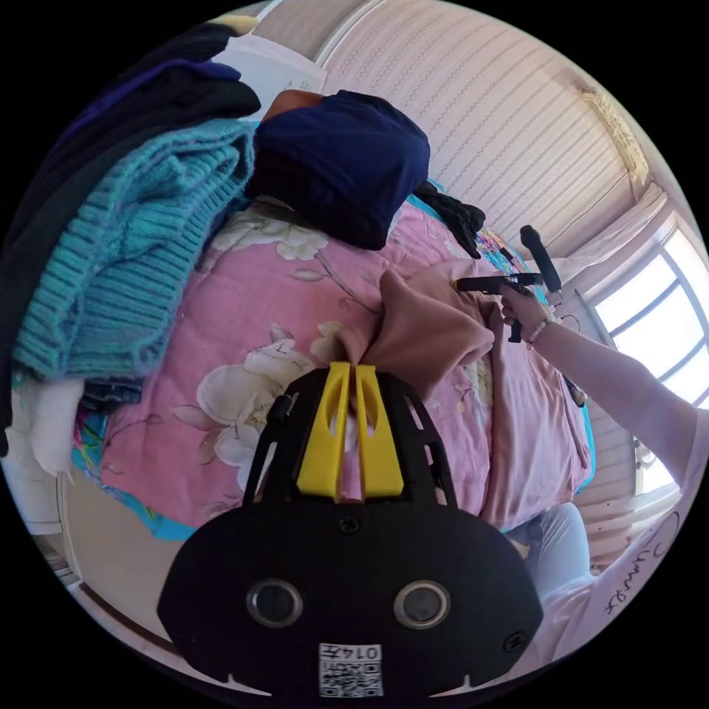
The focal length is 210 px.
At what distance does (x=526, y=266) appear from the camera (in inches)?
61.23

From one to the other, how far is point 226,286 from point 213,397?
0.378 feet

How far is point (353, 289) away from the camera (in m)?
0.262

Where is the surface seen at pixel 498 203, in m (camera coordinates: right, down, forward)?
(1.336, -1.494, 1.338)

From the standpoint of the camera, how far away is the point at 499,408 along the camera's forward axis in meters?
0.306

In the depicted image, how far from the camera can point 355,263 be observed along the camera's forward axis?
11.63 inches

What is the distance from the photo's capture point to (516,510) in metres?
0.232

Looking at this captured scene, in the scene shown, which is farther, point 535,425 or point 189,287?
point 535,425

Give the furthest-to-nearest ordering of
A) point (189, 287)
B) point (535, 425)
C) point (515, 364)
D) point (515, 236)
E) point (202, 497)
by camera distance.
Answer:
1. point (515, 236)
2. point (515, 364)
3. point (535, 425)
4. point (189, 287)
5. point (202, 497)

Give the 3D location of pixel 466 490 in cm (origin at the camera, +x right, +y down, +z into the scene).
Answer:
(14.6, 17.3, 22.3)

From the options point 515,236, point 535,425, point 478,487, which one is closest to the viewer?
point 478,487

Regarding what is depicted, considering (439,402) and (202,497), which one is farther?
(439,402)

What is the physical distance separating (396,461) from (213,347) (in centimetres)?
17.5

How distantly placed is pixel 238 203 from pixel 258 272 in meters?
0.166

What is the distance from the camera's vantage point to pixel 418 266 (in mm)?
381

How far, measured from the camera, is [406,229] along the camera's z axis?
45.2cm

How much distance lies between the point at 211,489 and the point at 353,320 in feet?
0.724

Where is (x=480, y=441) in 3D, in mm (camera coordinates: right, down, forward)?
(186, 120, 267)

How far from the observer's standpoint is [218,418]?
14.3cm

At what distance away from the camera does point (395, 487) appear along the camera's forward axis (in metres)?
0.060

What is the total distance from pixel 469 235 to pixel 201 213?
0.892 metres

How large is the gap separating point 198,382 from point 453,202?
1.117 m
